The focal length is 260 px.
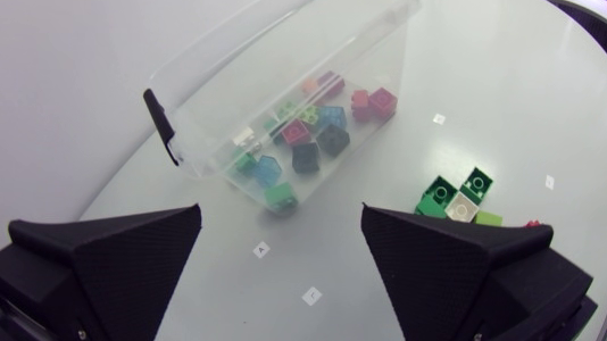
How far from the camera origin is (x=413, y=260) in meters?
0.072

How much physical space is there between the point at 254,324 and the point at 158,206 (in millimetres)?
251

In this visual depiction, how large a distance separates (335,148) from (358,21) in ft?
0.572

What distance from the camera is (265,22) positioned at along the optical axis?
11.68 inches

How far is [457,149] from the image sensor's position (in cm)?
29.5

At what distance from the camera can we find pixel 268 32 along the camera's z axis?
0.307 metres

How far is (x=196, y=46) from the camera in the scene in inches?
10.32

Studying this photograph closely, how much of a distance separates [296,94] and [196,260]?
10.47 inches

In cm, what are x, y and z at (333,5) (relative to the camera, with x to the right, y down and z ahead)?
(4.7, -22.6, 30.2)

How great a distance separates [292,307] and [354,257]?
8.7cm

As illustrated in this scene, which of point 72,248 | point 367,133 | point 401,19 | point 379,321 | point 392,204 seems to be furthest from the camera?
point 367,133

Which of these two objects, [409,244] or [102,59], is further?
[102,59]

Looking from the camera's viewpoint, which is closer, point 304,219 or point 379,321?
point 379,321

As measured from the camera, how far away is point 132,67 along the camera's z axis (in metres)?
0.396

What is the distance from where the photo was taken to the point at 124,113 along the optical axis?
42.8 cm

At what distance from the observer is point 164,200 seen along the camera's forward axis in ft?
1.253

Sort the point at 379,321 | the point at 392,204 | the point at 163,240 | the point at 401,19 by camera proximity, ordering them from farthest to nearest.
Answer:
1. the point at 392,204
2. the point at 379,321
3. the point at 401,19
4. the point at 163,240

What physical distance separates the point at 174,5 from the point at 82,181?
429 mm

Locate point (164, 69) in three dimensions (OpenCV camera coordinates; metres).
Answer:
(-0.161, -0.115, 0.251)

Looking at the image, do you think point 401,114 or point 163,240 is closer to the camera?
point 163,240

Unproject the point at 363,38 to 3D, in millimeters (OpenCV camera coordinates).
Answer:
(49, -103, 181)

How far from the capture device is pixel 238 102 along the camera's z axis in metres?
0.337

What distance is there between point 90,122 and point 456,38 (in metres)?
0.751
